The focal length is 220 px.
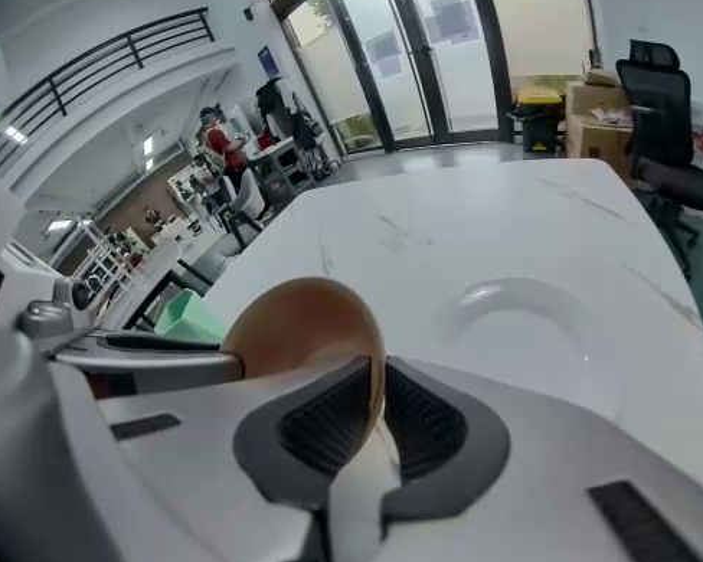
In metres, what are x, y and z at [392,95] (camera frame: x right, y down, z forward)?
(0.451, -2.281, 2.085)

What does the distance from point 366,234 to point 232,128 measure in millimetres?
4531

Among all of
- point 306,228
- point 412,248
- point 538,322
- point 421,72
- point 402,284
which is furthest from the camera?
point 421,72

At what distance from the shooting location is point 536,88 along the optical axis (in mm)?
1138

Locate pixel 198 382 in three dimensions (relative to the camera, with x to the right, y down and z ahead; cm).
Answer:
(-8.3, 5.6, 10.5)

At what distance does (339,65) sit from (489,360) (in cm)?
346.8

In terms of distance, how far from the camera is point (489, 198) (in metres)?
0.255

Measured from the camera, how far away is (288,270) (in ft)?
1.138

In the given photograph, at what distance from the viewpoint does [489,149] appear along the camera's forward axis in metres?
1.801

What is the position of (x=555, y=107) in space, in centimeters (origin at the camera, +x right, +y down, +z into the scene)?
(170.5, -143.8, 99.8)

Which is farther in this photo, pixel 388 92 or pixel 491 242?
pixel 388 92

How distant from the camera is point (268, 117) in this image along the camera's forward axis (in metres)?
2.542

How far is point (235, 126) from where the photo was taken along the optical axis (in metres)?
3.183

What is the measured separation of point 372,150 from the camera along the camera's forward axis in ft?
9.567

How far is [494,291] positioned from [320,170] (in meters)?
3.378

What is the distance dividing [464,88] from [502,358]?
9.021ft

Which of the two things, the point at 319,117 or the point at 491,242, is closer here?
the point at 491,242

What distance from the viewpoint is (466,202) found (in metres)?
0.271

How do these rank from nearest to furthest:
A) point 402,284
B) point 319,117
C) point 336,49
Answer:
point 402,284, point 336,49, point 319,117

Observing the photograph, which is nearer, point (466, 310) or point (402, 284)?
point (466, 310)

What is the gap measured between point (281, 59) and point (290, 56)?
0.552 ft

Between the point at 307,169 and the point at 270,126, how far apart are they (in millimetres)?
1012

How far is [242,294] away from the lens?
362 mm
